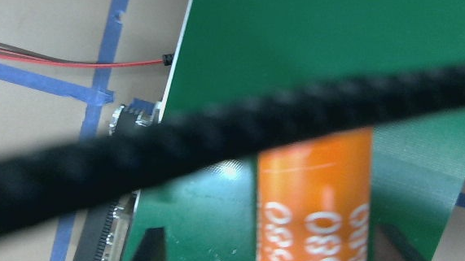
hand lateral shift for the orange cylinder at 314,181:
Right 1.3 centimetres.
